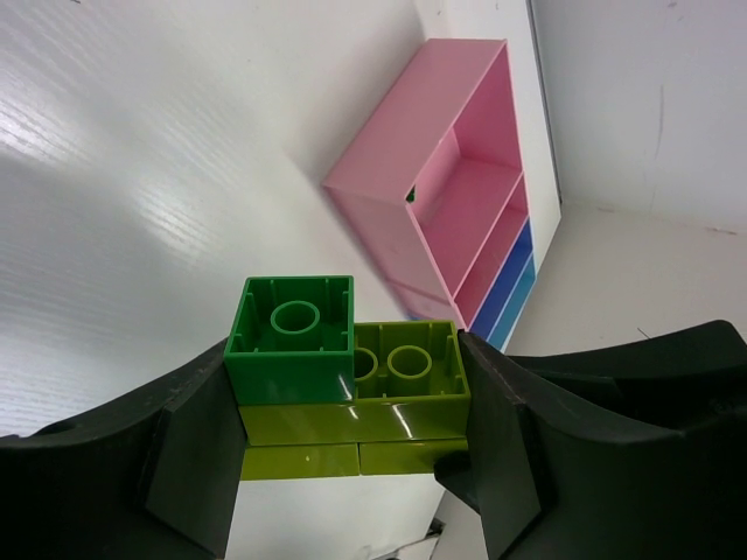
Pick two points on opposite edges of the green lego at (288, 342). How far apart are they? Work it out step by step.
Real span ≈ 3.7 cm
Opposite edges: (288, 278), (289, 403)
Span in the image = √((289 − 288)² + (403 − 278)²) = 125 px
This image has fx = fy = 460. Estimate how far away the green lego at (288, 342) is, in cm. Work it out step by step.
Depth = focal length × real span ÷ span in the image = 460 × 3.7 ÷ 125 = 13.6 cm
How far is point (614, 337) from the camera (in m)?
0.878
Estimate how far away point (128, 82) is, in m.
0.208
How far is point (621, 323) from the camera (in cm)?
88.1
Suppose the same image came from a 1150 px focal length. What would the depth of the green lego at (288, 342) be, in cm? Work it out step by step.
Depth = focal length × real span ÷ span in the image = 1150 × 3.7 ÷ 125 = 34.0 cm
